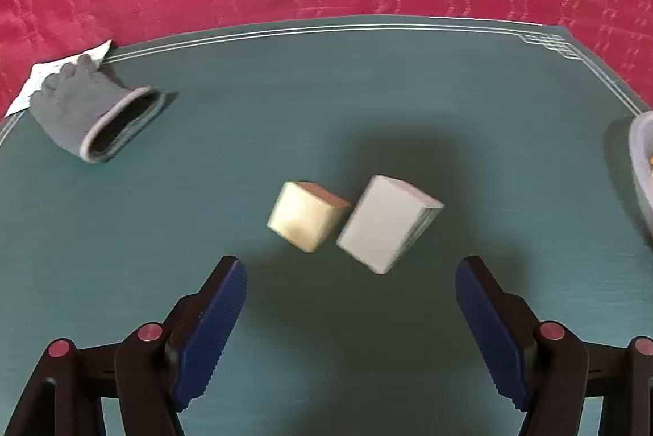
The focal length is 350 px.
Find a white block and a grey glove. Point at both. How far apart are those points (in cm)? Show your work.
White block: pixel (394, 212), depth ~ 16.8 cm
Grey glove: pixel (87, 114), depth ~ 23.7 cm
Gap in the image plane ~ 25.8 cm
Depth gap = 23.7 - 16.8 = 6.9 cm
Distance = sqrt(gap in the image plane**2 + depth gap**2) = sqrt(25.8**2 + 6.9**2) = 26.7 cm
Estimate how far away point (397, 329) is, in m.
0.148
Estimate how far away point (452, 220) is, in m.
0.193
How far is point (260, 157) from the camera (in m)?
0.226
